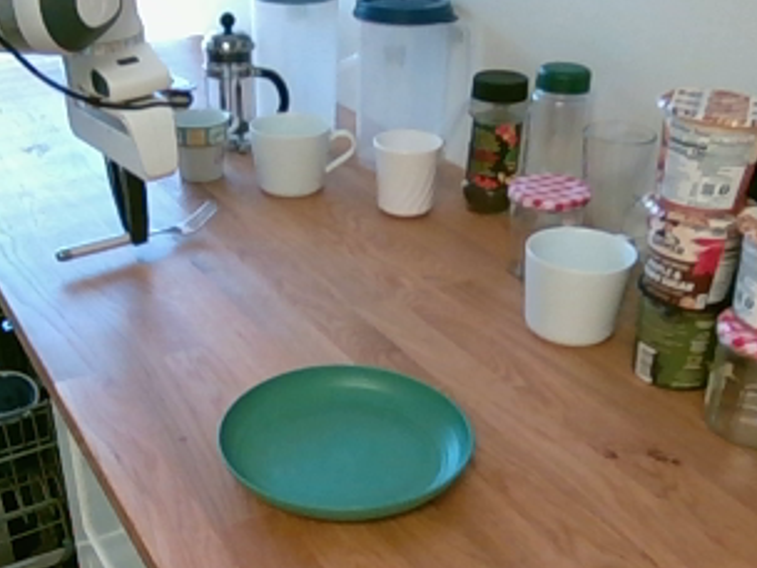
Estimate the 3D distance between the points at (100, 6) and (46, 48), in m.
0.06
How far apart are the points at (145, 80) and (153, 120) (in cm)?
3.6
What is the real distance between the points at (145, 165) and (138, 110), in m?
0.05
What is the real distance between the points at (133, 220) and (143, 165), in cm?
12.3
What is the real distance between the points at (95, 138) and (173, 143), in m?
0.13
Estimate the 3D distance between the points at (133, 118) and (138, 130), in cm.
1.2
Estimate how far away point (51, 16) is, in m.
0.81
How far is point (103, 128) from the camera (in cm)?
98.7
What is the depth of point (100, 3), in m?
0.84
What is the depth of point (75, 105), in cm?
103.8
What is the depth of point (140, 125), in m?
0.91
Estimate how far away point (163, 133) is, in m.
0.92
